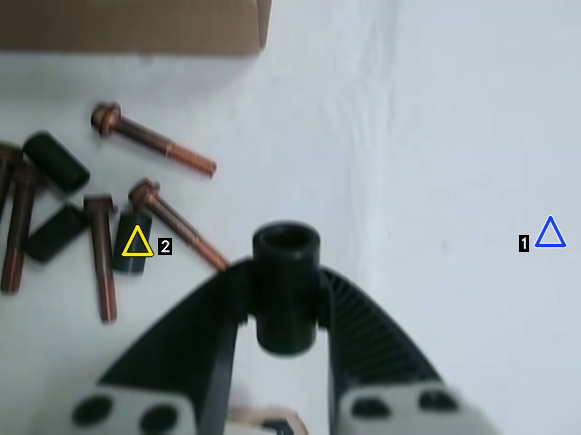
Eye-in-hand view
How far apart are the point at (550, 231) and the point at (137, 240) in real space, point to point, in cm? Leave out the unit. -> 25.1
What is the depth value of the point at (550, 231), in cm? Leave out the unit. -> 25.9
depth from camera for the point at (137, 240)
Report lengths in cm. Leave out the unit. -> 23.1
